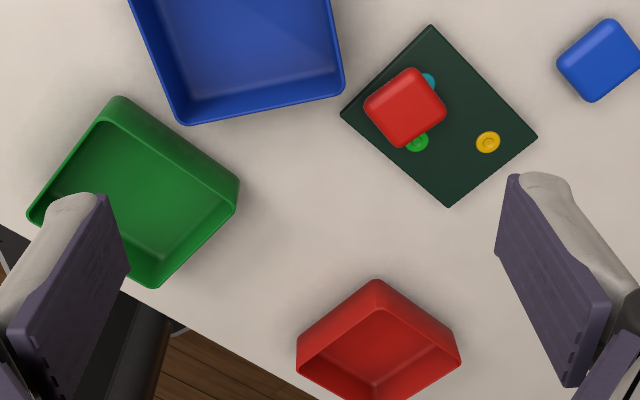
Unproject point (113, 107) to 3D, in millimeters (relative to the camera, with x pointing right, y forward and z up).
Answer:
(-159, 410, 71)

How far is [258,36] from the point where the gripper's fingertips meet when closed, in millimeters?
303

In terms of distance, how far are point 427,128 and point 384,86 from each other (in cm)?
4.9

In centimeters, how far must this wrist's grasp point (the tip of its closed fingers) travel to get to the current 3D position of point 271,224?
37.8

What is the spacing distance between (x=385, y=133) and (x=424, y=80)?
0.168 feet

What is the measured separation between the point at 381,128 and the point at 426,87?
4.7cm

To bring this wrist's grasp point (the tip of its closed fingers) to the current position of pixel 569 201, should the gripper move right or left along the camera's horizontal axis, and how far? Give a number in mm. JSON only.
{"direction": "right", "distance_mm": 58}

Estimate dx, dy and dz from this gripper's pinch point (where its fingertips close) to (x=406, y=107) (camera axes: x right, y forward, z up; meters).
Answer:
(0.070, 0.276, 0.077)

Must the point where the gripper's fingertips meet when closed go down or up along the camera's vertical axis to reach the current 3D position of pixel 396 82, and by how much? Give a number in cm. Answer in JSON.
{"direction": "up", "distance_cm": 9.5}

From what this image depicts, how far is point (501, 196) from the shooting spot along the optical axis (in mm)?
498

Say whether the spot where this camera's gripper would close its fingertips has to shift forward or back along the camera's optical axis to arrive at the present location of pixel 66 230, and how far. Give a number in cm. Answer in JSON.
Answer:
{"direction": "back", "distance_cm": 2.1}

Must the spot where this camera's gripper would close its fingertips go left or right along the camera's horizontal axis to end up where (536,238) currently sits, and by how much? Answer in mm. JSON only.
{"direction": "right", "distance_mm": 49}

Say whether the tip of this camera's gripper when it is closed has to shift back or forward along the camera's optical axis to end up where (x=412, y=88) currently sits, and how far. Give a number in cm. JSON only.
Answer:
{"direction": "forward", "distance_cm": 26.8}

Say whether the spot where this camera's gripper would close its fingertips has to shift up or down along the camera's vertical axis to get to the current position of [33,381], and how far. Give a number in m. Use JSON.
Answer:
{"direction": "down", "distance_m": 0.029}

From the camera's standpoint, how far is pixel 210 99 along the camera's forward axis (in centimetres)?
43.0

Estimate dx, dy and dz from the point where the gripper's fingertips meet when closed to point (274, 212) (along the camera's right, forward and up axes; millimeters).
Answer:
(-40, 367, -6)

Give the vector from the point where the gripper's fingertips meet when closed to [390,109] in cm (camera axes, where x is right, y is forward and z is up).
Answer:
(5.7, 27.7, 7.5)

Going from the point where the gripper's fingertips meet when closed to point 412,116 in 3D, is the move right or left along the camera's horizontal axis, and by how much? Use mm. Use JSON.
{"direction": "right", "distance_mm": 75}

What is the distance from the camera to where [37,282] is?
0.103 m

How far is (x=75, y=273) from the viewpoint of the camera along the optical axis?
0.111m
